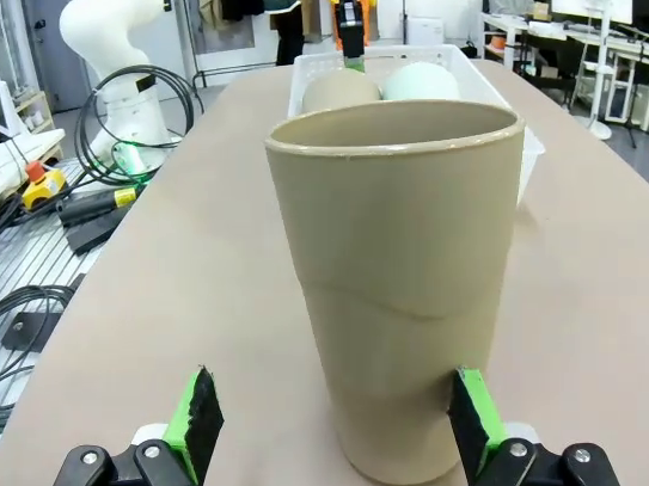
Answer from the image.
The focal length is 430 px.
- For this image, determine the depth of pixel <271, 399>. Report lengths in centimetres. A rough figure will do.
= 24
- Relative to pixel <449, 338>, how far back does pixel <34, 53> sit? Report lengths in centimetres. A rough figure will do.
= 336
- Looking at this photo, is pixel <570, 100> farther from the camera than pixel <13, 355>?
= yep
